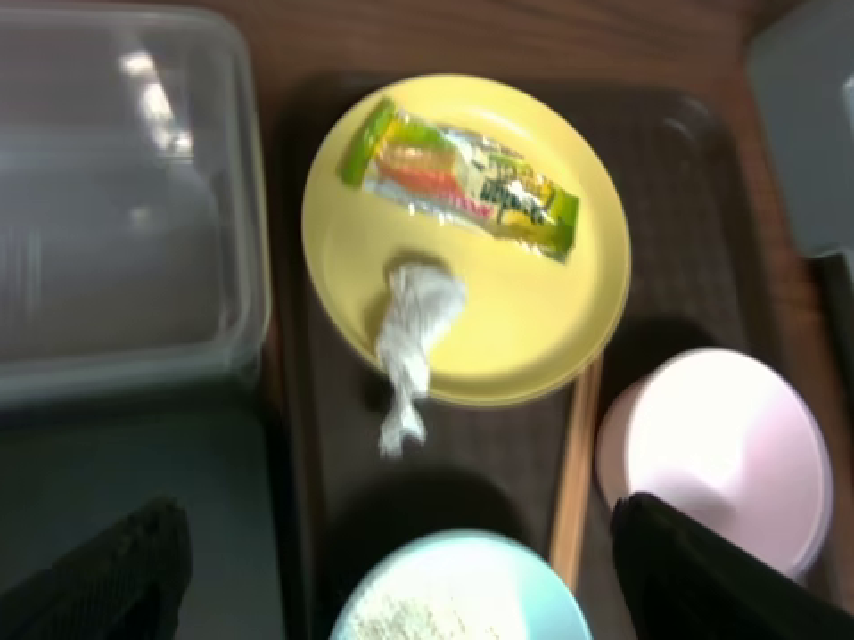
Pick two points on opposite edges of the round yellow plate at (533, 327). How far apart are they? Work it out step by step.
True size ≈ 18.6 cm
Opposite edges: (316, 159), (617, 318)
Size in pixels = √((617 − 316)² + (318 − 159)²) = 340 px
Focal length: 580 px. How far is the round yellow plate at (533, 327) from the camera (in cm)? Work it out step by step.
Distance from the camera = focal length × true size ÷ size in pixels = 580 × 18.6 ÷ 340 = 31.7 cm
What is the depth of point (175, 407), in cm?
27.0
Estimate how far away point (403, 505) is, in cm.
29.4
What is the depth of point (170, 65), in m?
0.233
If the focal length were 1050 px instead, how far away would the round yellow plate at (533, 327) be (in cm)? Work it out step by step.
Distance from the camera = focal length × true size ÷ size in pixels = 1050 × 18.6 ÷ 340 = 57.4 cm
